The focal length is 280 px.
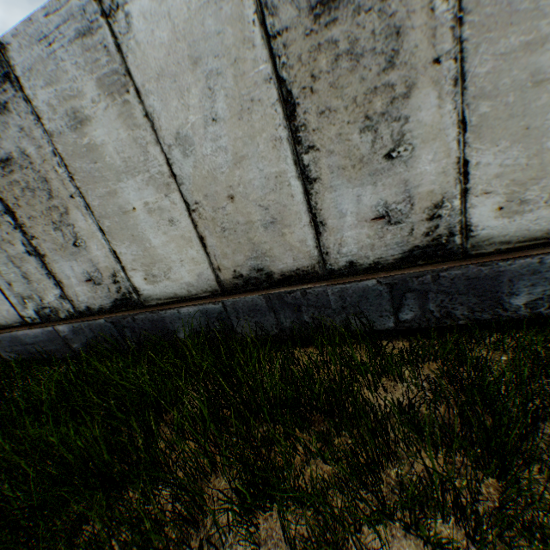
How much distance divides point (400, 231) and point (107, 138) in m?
2.95

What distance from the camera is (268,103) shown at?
7.41 ft

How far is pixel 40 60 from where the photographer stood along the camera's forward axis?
8.30 feet

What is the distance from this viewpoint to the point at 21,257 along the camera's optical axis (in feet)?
12.5

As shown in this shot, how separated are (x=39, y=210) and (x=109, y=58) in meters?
2.04

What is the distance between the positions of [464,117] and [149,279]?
11.5ft

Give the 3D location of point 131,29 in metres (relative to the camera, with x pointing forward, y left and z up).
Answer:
(2.25, 1.18, 2.01)

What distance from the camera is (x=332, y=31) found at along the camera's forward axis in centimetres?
196

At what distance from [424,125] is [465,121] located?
0.88 feet

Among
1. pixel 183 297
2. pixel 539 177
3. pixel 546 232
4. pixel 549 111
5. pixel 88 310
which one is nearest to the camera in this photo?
pixel 549 111

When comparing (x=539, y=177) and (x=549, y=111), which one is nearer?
(x=549, y=111)

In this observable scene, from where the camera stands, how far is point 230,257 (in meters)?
3.01

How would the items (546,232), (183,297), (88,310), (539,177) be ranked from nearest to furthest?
1. (539,177)
2. (546,232)
3. (183,297)
4. (88,310)

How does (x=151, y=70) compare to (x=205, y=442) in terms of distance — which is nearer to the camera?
(x=205, y=442)

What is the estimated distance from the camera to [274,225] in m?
2.72

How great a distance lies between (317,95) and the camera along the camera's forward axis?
2.15 meters

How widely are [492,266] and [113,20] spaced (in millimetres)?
3788

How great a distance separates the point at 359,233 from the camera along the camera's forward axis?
8.40 feet

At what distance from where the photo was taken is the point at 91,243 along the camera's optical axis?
3.39 meters

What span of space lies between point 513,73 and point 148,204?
3.21 metres

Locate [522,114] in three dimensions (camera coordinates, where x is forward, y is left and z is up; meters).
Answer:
(1.92, -1.73, 1.12)

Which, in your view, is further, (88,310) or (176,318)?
(88,310)

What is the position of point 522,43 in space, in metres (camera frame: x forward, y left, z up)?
(1.77, -1.59, 1.49)
